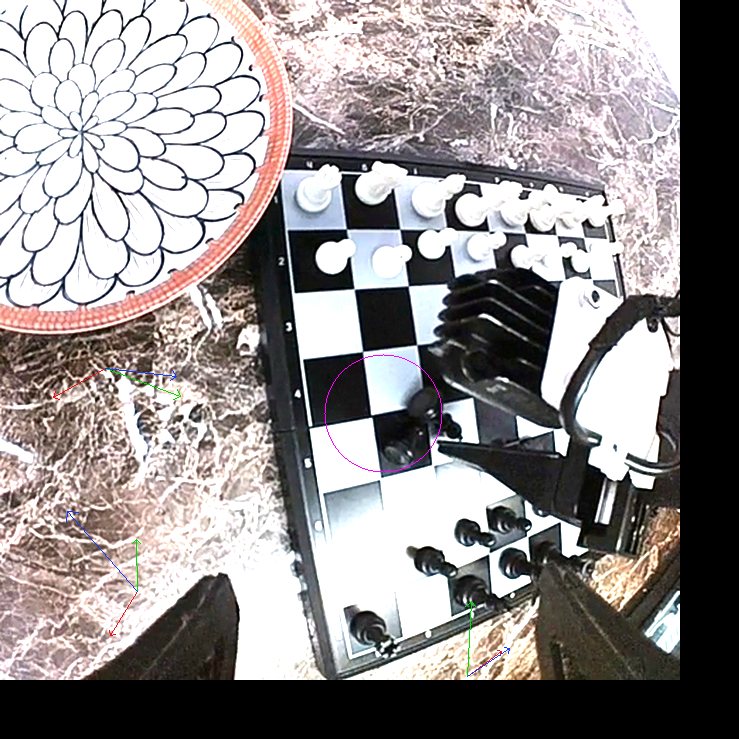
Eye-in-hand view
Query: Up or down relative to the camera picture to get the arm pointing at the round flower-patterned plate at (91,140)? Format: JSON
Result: {"answer": "up"}
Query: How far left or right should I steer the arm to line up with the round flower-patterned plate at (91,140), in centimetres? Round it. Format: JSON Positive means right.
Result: {"right_cm": -14}
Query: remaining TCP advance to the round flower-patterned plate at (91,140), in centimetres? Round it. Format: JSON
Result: {"answer_cm": 16}
